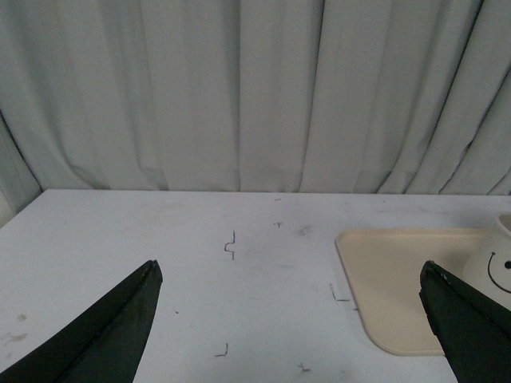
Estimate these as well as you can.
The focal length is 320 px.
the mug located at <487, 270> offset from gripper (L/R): 26.0 centimeters to the right
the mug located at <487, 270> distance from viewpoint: 36.5 centimeters
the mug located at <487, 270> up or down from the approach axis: down
